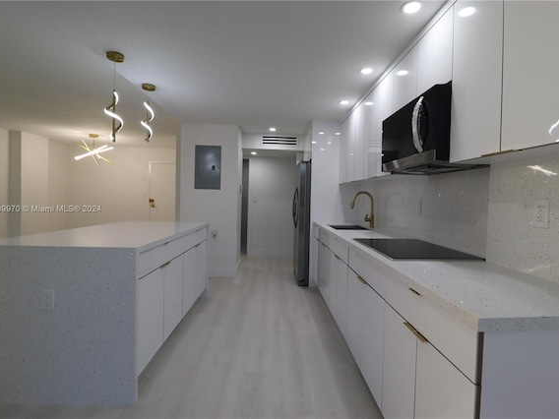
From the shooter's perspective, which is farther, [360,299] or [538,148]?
[360,299]

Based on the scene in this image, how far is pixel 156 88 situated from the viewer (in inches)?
121

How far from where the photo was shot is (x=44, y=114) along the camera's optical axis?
14.9ft

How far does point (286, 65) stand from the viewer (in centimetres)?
243

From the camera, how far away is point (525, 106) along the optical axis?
1.02m

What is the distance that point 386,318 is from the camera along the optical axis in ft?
4.84

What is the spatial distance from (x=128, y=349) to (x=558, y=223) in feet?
7.20

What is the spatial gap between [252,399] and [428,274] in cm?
128

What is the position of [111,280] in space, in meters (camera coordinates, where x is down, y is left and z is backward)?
(0.40, 0.95, -1.72)

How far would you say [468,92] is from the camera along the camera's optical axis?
1331 mm

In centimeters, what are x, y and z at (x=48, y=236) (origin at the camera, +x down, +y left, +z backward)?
(18, 154, -205)

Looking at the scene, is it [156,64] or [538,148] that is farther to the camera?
[156,64]

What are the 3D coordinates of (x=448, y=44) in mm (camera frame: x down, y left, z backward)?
(-857, -879, -1512)

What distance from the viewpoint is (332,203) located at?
4.07m

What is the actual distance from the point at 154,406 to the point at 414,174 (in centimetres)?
228

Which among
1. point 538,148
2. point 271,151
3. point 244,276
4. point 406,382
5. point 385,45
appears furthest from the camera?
point 271,151

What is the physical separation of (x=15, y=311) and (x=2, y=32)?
196 centimetres

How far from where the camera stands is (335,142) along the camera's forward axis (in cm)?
406

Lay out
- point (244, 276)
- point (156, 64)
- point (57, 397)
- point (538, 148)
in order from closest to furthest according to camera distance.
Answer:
point (538, 148)
point (57, 397)
point (156, 64)
point (244, 276)

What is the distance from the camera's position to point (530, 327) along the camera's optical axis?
80 centimetres

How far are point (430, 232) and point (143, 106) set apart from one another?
376 centimetres

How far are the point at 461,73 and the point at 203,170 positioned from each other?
12.4 feet

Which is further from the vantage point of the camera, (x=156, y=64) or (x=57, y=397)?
(x=156, y=64)
